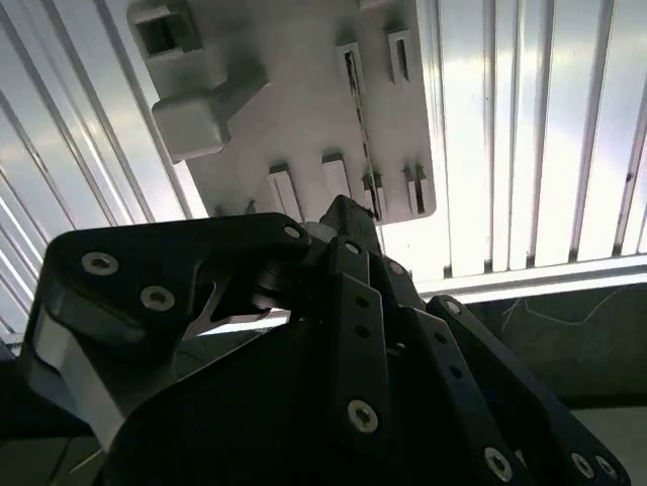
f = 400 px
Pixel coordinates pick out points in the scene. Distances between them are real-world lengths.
Distance from the spot at pixel (538, 321) to the spot at pixel (445, 343)? 159.7 cm
Roughly how far is the spot at pixel (478, 194) from the spot at pixel (45, 144) in the actual scene? 38.8 cm
Taking depth into account, what's the distance between the spot at pixel (637, 120) and the spot at pixel (587, 262)? 13.6 cm
